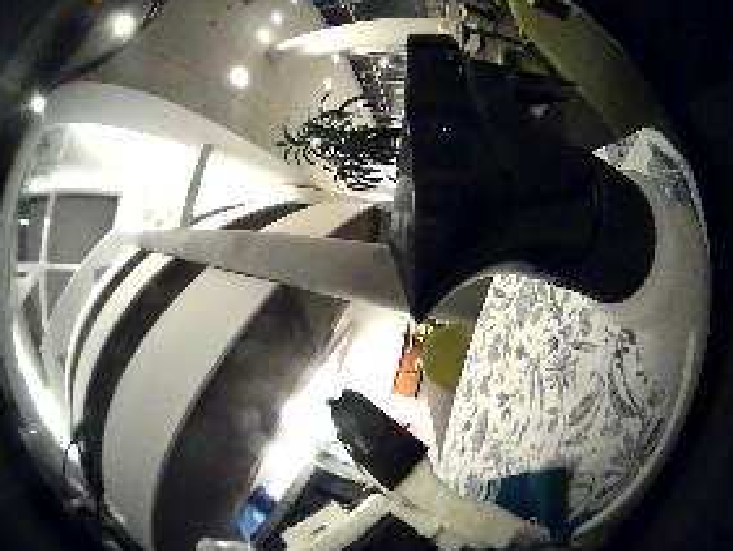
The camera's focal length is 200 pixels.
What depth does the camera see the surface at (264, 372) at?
About 1986 mm from the camera.
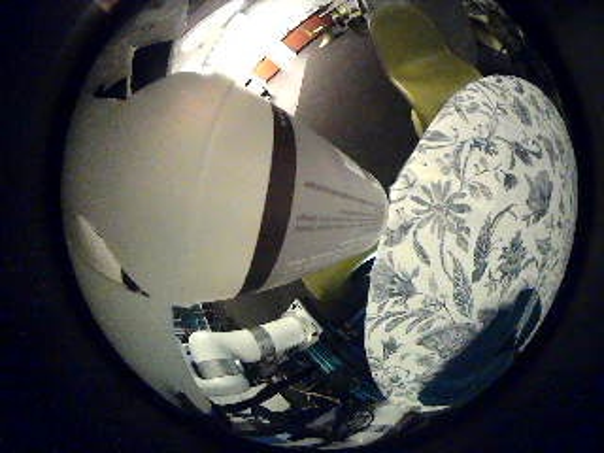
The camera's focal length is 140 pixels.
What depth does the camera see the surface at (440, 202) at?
About 187 mm from the camera.
